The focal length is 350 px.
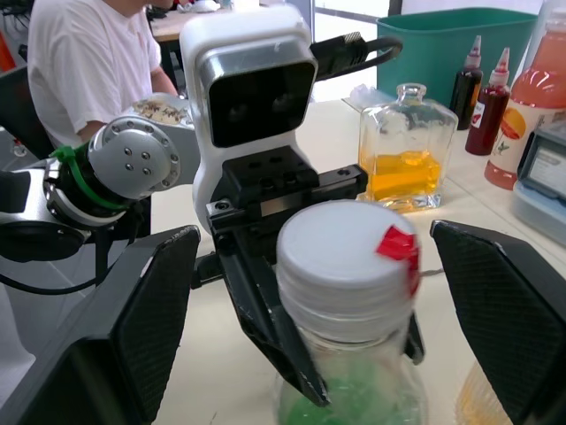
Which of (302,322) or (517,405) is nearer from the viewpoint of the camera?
(517,405)

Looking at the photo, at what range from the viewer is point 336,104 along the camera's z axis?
0.713 m

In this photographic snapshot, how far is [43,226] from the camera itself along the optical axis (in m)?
0.259

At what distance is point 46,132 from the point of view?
91.9 centimetres

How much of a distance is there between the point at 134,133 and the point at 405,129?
264 millimetres

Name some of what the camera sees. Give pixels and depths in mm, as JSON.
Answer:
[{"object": "white T-shirt", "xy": [93, 57], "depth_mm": 787}]

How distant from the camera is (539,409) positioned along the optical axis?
0.063 m

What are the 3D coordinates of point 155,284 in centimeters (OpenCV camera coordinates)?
(-2.6, 1.5, 6.9)

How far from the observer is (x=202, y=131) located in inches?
5.80

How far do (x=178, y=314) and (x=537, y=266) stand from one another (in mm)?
77

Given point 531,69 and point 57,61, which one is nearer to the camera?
point 531,69

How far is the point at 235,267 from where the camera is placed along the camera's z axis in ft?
0.439

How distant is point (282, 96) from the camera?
130 millimetres

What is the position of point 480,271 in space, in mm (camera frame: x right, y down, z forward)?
(45, 14, 78)

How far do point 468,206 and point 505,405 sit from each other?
39.1cm

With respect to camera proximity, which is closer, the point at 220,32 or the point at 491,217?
the point at 220,32

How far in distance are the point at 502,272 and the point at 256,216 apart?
0.093 meters

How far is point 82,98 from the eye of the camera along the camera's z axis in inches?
31.16
